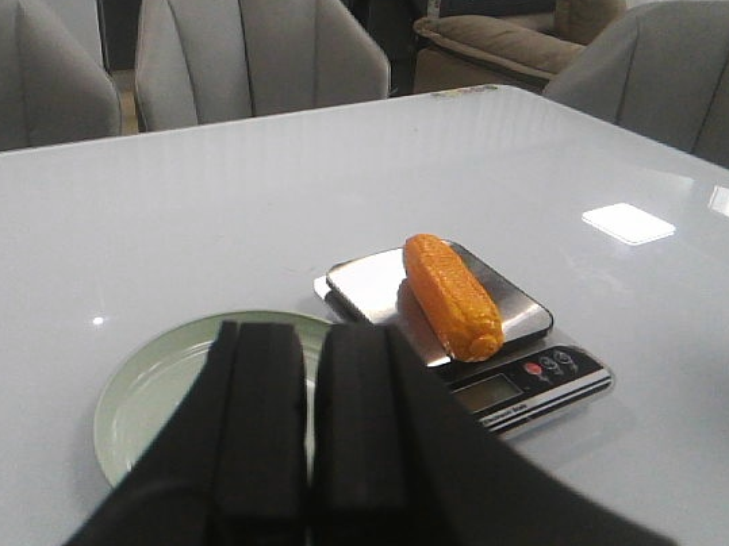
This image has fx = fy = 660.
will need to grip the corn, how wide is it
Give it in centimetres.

Looks like 4 cm.

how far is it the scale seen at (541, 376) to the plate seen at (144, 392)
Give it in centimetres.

Around 28 cm.

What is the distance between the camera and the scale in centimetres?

Estimated at 47 cm.

